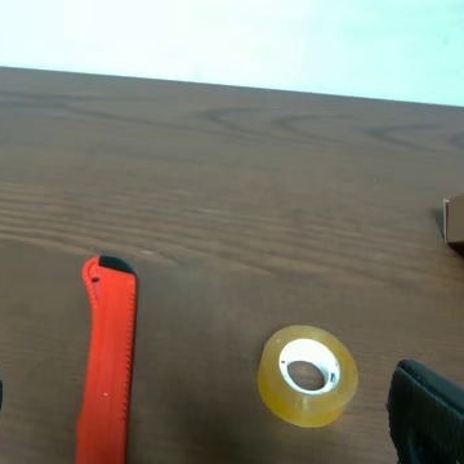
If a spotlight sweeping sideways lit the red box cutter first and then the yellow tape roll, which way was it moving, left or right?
right

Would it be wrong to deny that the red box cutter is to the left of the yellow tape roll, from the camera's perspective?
yes

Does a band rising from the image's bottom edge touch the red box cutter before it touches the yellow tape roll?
no

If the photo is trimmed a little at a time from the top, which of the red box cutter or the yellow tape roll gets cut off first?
the red box cutter

